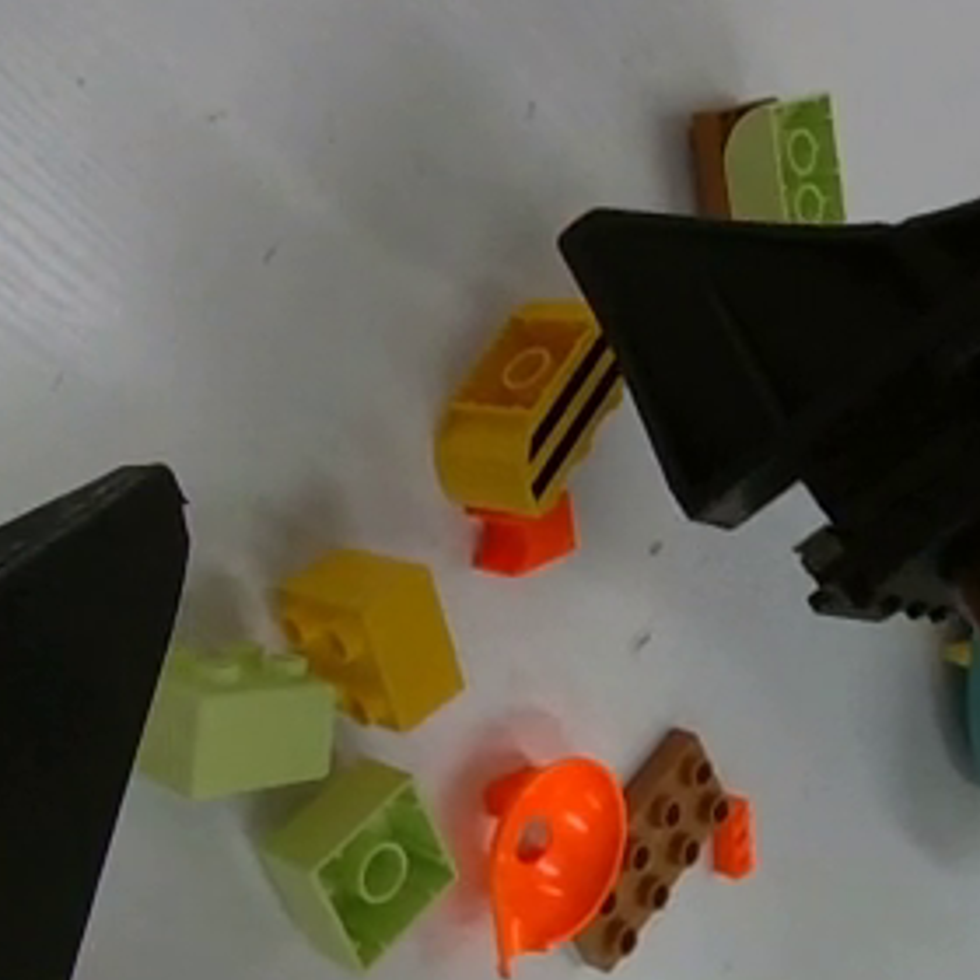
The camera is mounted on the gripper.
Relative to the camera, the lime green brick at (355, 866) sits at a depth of 0.297 metres.
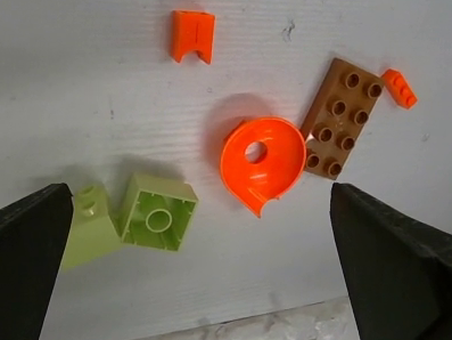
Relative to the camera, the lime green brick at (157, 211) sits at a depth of 0.226 metres.
